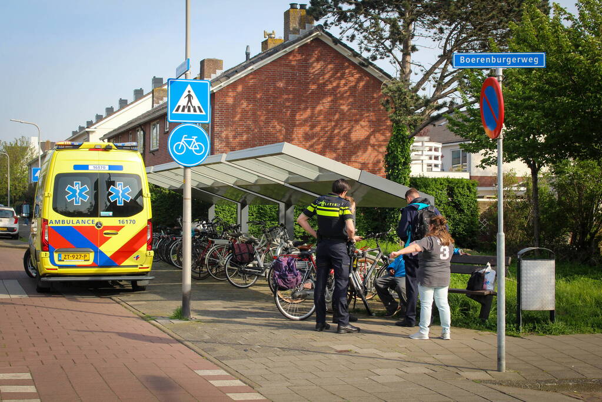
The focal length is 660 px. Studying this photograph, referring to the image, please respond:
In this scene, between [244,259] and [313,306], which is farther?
[244,259]

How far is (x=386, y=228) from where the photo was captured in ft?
87.6

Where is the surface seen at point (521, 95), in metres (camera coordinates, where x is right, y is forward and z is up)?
(5.48, 16.44, 2.63)

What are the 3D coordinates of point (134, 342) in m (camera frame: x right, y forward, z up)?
(-1.91, 7.60, -1.62)

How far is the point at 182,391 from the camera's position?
18.1 feet

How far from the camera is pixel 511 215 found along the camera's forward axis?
23.1 meters

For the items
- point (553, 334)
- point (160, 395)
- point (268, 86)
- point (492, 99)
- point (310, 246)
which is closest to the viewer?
point (160, 395)

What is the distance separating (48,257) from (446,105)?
20.7 m

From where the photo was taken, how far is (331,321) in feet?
29.9

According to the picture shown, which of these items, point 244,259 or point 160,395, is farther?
point 244,259

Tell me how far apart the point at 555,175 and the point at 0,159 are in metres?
71.9

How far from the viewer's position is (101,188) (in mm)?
11781

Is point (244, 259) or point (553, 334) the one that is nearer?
point (553, 334)

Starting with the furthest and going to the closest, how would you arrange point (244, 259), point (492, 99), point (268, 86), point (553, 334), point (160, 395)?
point (268, 86) > point (244, 259) > point (553, 334) > point (492, 99) > point (160, 395)

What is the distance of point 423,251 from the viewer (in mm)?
7898

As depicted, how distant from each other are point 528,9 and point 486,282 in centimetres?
1388

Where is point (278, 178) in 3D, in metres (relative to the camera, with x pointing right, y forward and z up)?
(-0.41, 12.27, 0.41)

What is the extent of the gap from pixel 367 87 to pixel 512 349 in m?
23.1

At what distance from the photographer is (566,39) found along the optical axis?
45.3ft

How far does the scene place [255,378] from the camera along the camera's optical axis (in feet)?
19.7

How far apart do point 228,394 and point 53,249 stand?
6908mm

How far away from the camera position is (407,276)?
872 cm

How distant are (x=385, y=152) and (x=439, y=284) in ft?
70.5
